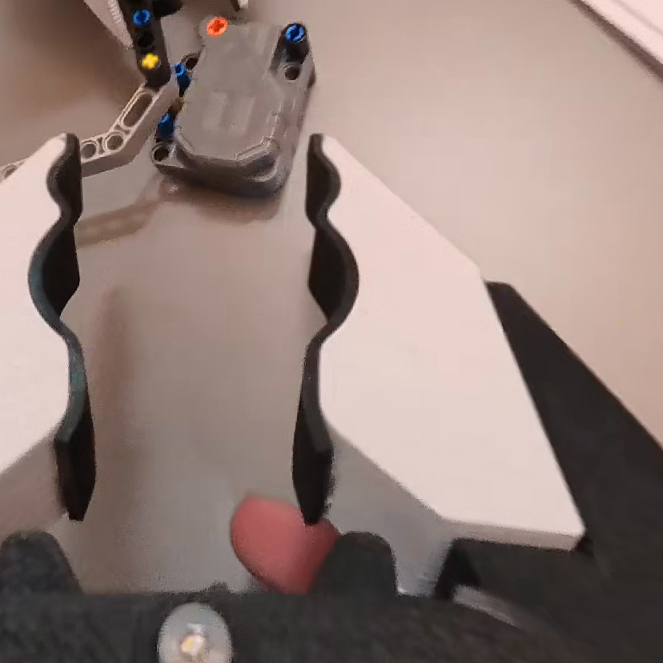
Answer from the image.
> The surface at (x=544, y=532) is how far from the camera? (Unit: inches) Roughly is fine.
~3 in
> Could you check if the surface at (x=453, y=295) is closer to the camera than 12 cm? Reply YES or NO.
YES
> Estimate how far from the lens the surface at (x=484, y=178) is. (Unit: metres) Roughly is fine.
~0.19 m
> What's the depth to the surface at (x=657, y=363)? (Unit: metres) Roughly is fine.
~0.17 m
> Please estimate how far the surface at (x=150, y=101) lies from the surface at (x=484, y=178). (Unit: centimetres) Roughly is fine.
~10 cm
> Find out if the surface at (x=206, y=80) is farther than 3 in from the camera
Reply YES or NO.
YES
